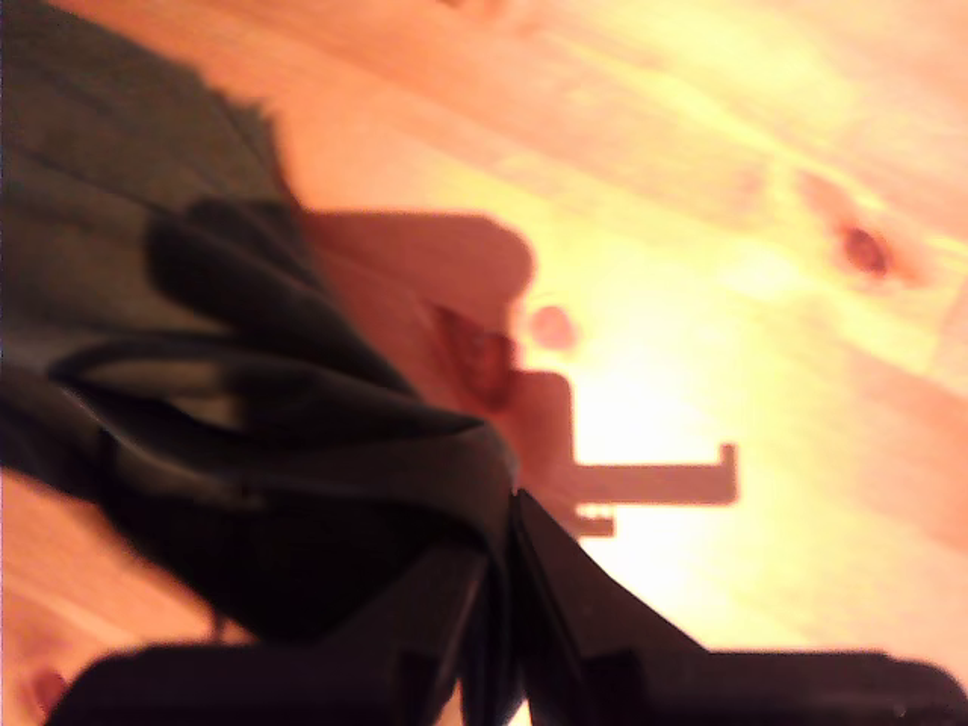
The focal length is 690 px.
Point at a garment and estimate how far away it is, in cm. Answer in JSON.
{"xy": [189, 384], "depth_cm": 21.7}
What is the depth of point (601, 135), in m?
0.232
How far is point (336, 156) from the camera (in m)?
0.232
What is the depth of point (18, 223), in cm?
21.4
